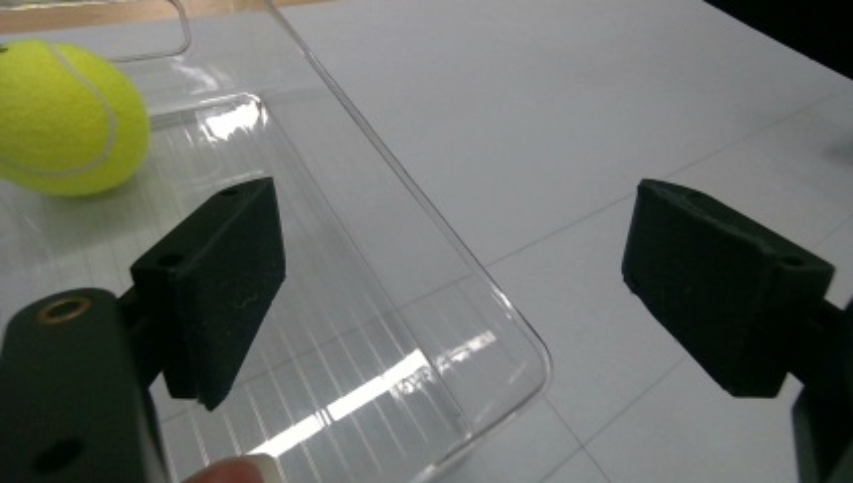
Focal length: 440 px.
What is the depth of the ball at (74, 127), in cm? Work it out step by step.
Actual span: about 6.3 cm
Edges: (74, 45), (74, 196)
Apparent span = 196 - 45 = 151 px
Depth = focal length * actual span / apparent span = 440 * 6.3 / 151 = 18.4 cm
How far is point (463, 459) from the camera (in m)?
0.17
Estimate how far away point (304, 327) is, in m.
0.19
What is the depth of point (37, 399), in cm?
5.0
